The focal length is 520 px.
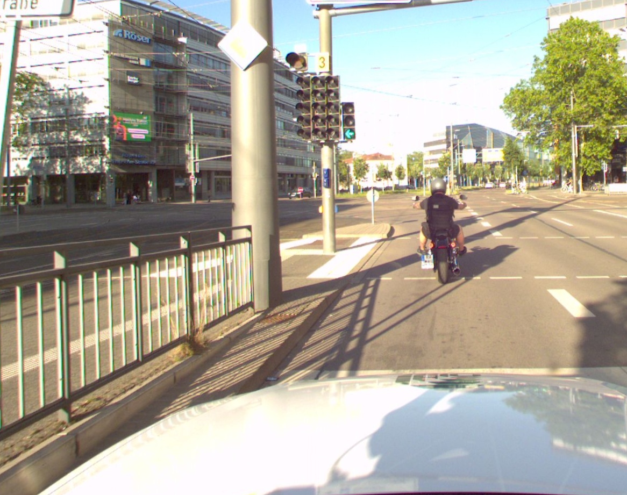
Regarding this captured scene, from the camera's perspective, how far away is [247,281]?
240 inches

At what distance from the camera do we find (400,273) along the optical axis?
8710 millimetres

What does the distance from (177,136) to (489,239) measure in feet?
222

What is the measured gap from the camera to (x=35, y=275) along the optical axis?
10919 mm

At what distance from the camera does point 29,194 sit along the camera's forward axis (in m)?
74.0

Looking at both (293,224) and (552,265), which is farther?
(293,224)

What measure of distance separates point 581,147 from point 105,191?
185 feet

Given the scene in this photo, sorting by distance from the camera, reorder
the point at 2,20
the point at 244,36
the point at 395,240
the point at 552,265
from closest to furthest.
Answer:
the point at 2,20
the point at 244,36
the point at 552,265
the point at 395,240

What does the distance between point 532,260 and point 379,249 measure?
356 centimetres

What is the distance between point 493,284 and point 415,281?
1.15 metres

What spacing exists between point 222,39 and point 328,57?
215 inches

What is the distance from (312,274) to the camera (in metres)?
8.94

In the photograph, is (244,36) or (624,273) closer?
(244,36)

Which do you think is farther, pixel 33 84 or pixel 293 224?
pixel 33 84

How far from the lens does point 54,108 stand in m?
71.0

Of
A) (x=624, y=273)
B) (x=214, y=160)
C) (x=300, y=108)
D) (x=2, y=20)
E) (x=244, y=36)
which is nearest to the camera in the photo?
(x=2, y=20)

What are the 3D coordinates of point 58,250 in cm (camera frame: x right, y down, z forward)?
(-628, -5, 1538)

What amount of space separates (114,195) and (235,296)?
67.2 meters

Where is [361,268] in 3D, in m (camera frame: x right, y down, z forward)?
(0.90, 0.36, 9.39)

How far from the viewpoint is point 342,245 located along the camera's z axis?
41.4 ft

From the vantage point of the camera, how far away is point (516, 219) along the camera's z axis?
62.4 ft

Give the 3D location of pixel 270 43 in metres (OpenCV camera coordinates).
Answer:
(-0.46, -2.29, 5.93)

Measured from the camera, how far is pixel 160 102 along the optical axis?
232 feet
